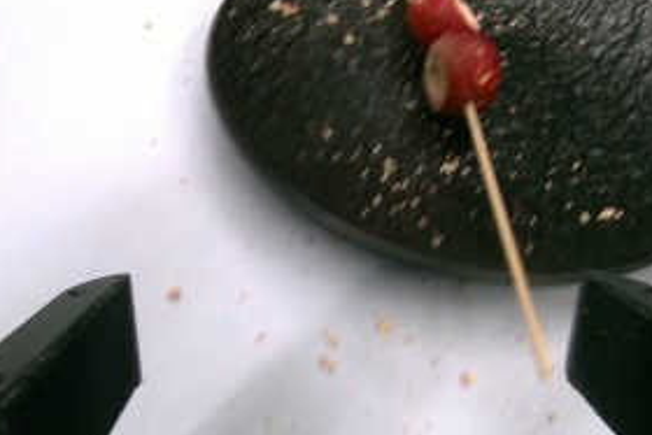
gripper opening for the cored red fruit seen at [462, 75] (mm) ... 28
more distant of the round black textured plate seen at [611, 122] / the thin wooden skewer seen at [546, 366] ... round black textured plate
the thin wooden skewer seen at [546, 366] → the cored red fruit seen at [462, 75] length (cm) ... 11
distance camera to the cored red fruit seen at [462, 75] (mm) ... 182
